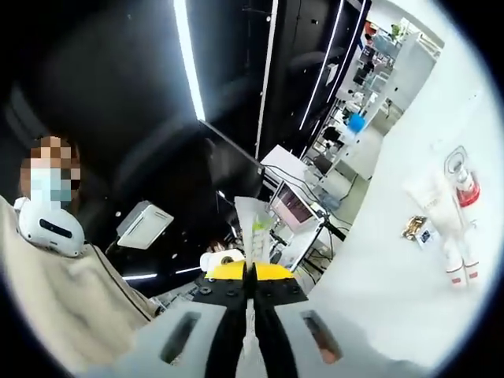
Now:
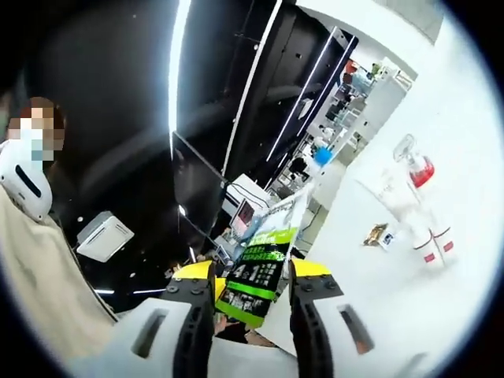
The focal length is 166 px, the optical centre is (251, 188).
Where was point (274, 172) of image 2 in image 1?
[308, 140]
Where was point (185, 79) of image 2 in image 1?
[202, 61]
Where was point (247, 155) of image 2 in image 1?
[279, 126]
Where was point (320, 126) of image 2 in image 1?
[350, 91]
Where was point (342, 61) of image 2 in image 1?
[360, 24]
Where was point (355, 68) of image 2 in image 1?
[374, 29]
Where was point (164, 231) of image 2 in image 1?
[203, 211]
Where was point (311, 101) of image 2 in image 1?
[336, 66]
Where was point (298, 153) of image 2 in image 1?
[330, 119]
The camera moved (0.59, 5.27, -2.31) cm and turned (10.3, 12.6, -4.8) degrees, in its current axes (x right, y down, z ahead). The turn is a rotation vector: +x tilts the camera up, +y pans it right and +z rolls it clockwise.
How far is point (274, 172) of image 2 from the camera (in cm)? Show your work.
Same point in image 1: (308, 140)
Lens distortion: small
Without the rotation = (308, 140) rotated by (-10.3, -12.6, 4.8) degrees = (271, 176)
Shift in y = 176 - 172 = 4 px, too small to triangulate
Depth ≈ 552.2 cm
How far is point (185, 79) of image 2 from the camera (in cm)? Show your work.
Same point in image 1: (202, 61)
Lens distortion: too large to triangulate
Depth ≈ 170.9 cm
